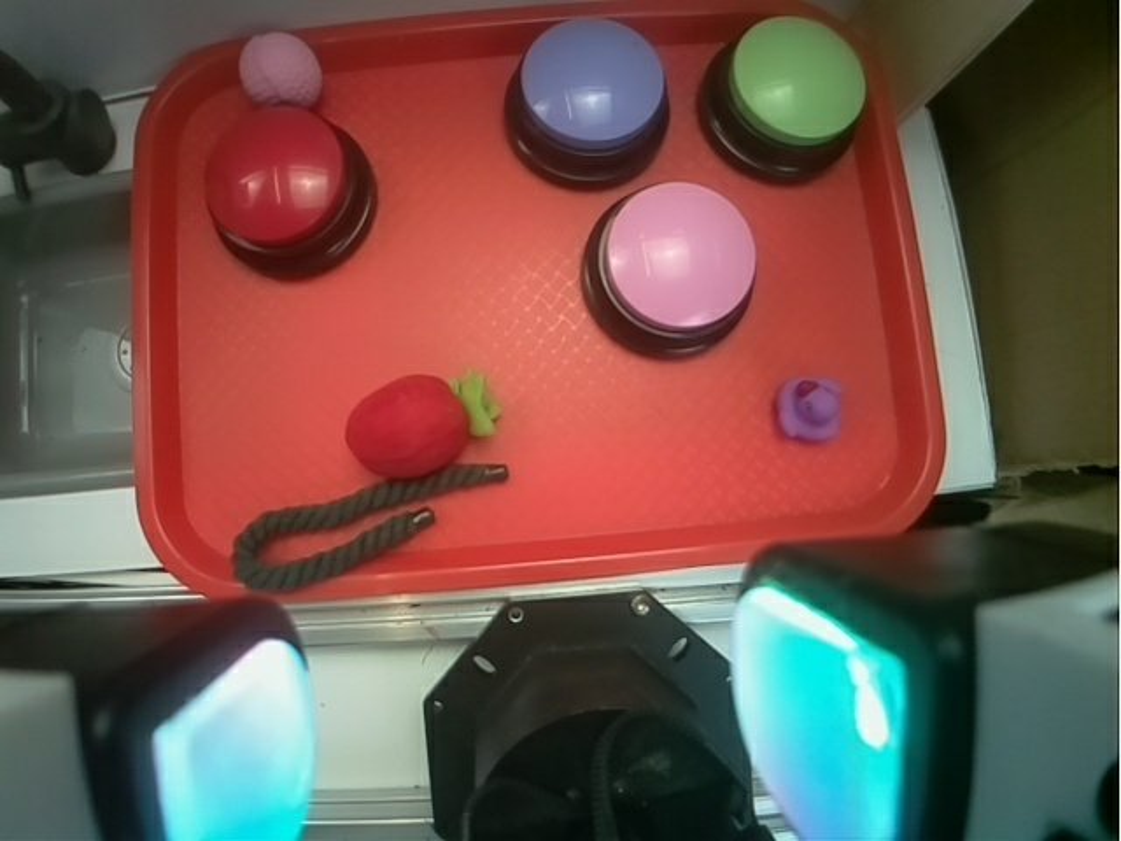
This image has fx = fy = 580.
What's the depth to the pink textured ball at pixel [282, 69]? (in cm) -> 27.5 centimeters
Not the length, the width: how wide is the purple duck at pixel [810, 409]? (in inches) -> 1.2 inches
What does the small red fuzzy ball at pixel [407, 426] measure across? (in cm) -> 5.4 centimeters
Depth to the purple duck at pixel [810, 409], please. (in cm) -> 27.9 centimeters
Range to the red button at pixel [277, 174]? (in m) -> 0.265 meters
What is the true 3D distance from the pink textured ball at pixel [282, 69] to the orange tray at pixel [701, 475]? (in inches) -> 11.5 inches
